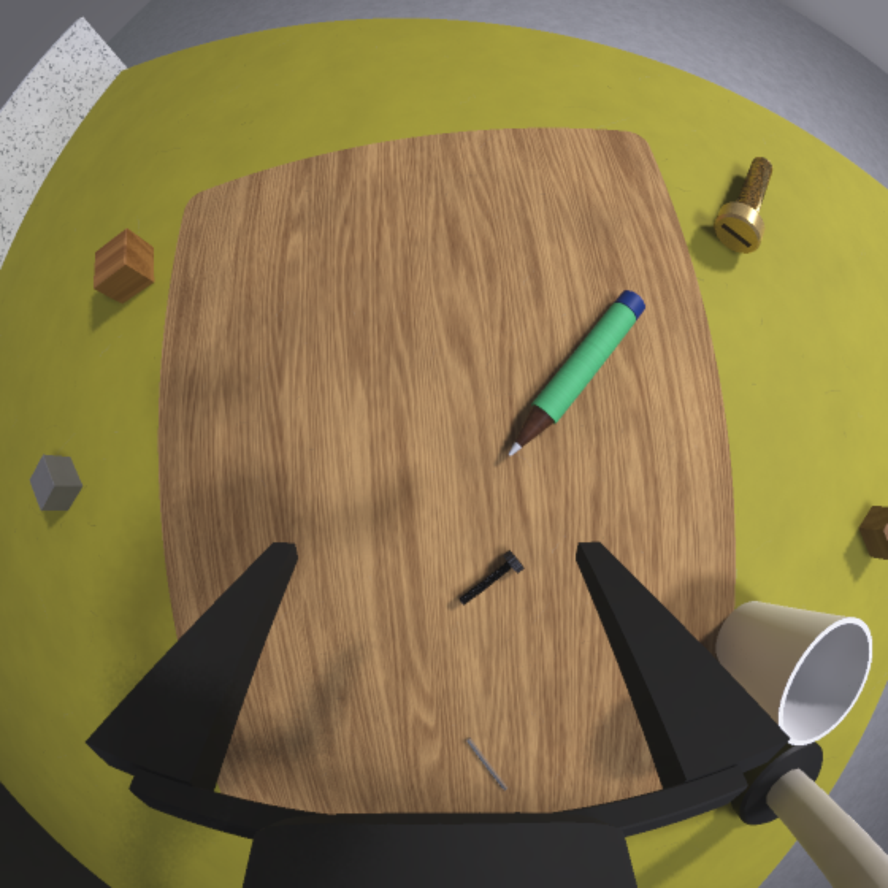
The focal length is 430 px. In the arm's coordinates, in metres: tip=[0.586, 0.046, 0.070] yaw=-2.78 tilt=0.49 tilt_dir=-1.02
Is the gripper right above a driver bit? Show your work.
Driver bit: pixel (486, 763)
Going straight down, the gripper lands at: (458, 518)
Error right in the image ≈ 0.019 m
Error up in the image ≈ -0.171 m
Image right, in the arm's axes = (cos(yaw), sin(yaw)) = (cos(-2.78), sin(-2.78)) = (-0.935, -0.354)
Image up, in the arm's axes = (-sin(yaw), cos(yaw)) = (0.354, -0.935)
Move = error right * image right + error up * image up = 0.019 * (-0.935, -0.354) + (-0.171) * (0.354, -0.935) = (-0.078, 0.153) m
New position = tip + move = (0.586, 0.046) + (-0.078, 0.153) = (0.508, 0.199) m
Distance to move = sqrt((-0.078)^2 + 0.153^2) = 0.172 m
Lined up (within 0.02 m)? 0.172 >= 0.02, so no
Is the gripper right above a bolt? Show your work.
Bolt: pixel (493, 577)
Going straight down, the gripper lands at: (458, 518)
Error right in the image ≈ 0.021 m
Error up in the image ≈ -0.033 m
Image right, in the arm's axes = (cos(yaw), sin(yaw)) = (cos(-2.78), sin(-2.78)) = (-0.935, -0.354)
Image up, in the arm's axes = (-sin(yaw), cos(yaw)) = (0.354, -0.935)
Move = error right * image right + error up * image up = 0.021 * (-0.935, -0.354) + (-0.033) * (0.354, -0.935) = (-0.031, 0.023) m
New position = tip + move = (0.586, 0.046) + (-0.031, 0.023) = (0.555, 0.069) m
Distance to move = sqrt((-0.031)^2 + 0.023^2) = 0.039 m
Lined up (within 0.02 m)? 0.039 >= 0.02, so no
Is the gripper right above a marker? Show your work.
Marker: pixel (581, 367)
Going straight down, the gripper lands at: (458, 518)
Error right in the image ≈ 0.072 m
Error up in the image ≈ 0.086 m
Image right, in the arm's axes = (cos(yaw), sin(yaw)) = (cos(-2.78), sin(-2.78)) = (-0.935, -0.354)
Image up, in the arm's axes = (-sin(yaw), cos(yaw)) = (0.354, -0.935)
Move = error right * image right + error up * image up = 0.072 * (-0.935, -0.354) + 0.086 * (0.354, -0.935) = (-0.037, -0.106) m
New position = tip + move = (0.586, 0.046) + (-0.037, -0.106) = (0.549, -0.060) m
Distance to move = sqrt((-0.037)^2 + (-0.106)^2) = 0.112 m
Lined up (within 0.02 m)? 0.112 >= 0.02, so no
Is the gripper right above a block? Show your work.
Block: pixel (124, 267)
Going straight down, the gripper lands at: (458, 518)
Error right in the image ≈ -0.259 m
Error up in the image ≈ 0.185 m
Image right, in the arm's axes = (cos(yaw), sin(yaw)) = (cos(-2.78), sin(-2.78)) = (-0.935, -0.354)
Image up, in the arm's axes = (-sin(yaw), cos(yaw)) = (0.354, -0.935)
Move = error right * image right + error up * image up = -0.259 * (-0.935, -0.354) + 0.185 * (0.354, -0.935) = (0.308, -0.081) m
New position = tip + move = (0.586, 0.046) + (0.308, -0.081) = (0.894, -0.035) m
Distance to move = sqrt(0.308^2 + (-0.081)^2) = 0.318 m
Lined up (within 0.02 m)? 0.318 >= 0.02, so no
